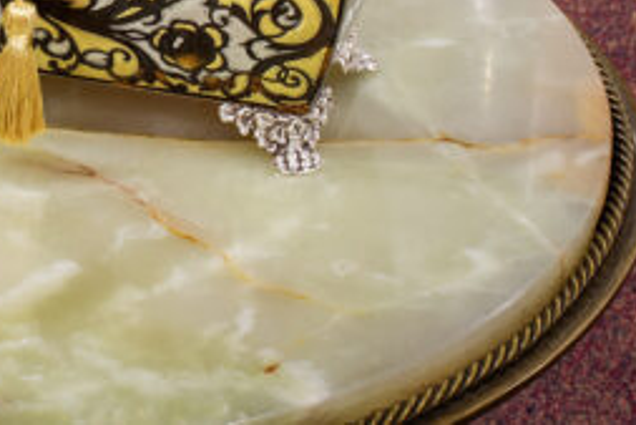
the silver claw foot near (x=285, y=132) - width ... 5 centimetres
